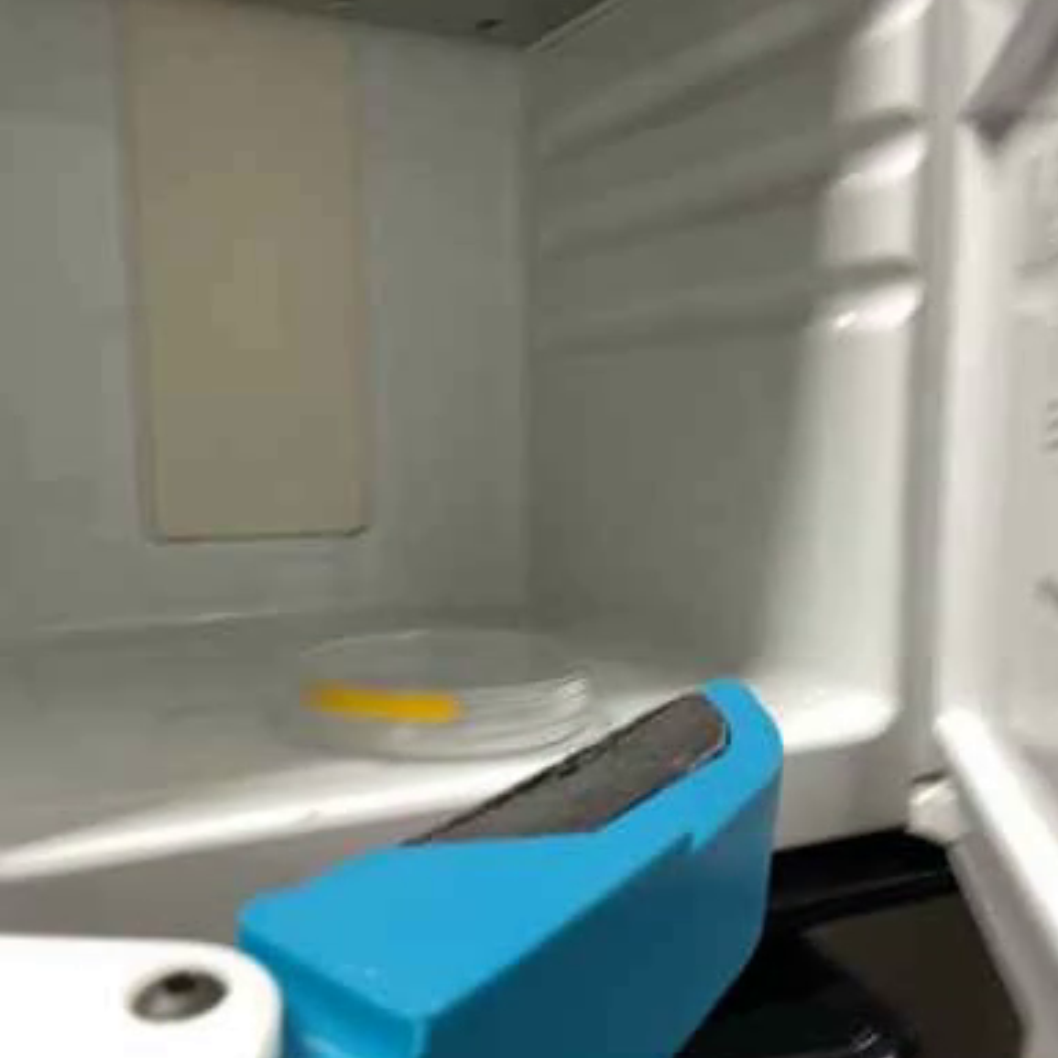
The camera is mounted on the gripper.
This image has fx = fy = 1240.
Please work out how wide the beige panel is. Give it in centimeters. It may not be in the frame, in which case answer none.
My estimate is 9.5 centimetres.
